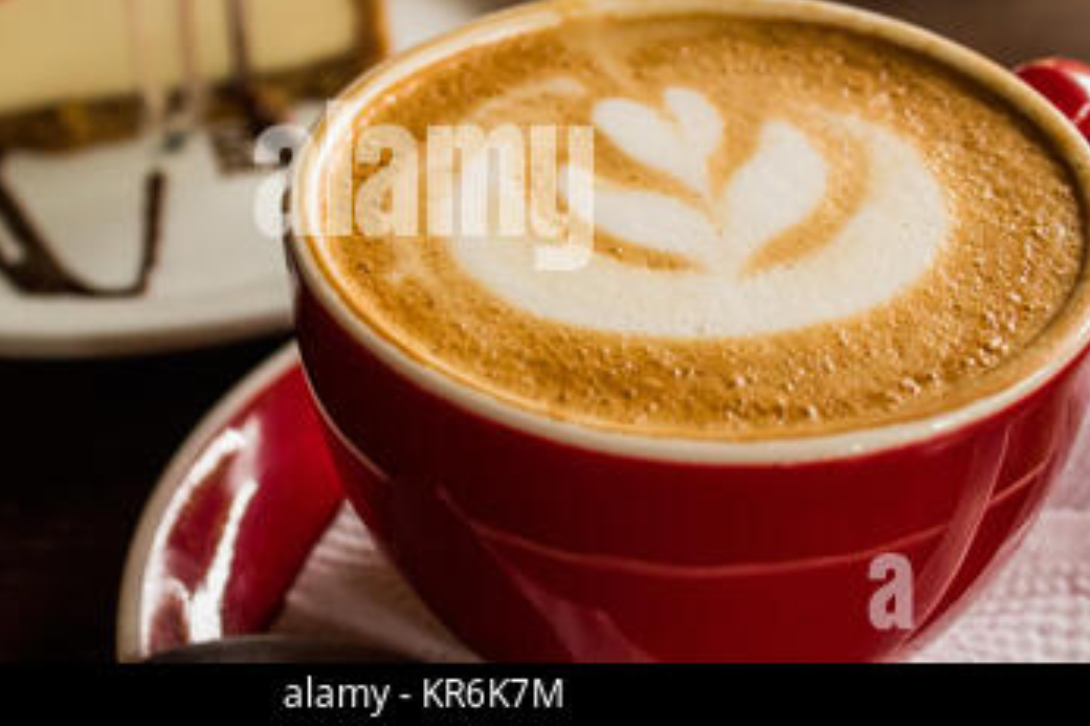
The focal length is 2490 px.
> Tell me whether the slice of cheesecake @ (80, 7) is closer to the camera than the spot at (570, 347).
No
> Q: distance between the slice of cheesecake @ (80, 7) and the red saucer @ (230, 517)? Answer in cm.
21.1 centimetres
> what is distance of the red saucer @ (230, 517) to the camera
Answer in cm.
31.6 centimetres
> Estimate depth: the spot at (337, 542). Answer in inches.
12.5 inches
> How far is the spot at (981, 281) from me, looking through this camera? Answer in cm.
28.7 centimetres
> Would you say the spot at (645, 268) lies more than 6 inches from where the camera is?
Yes
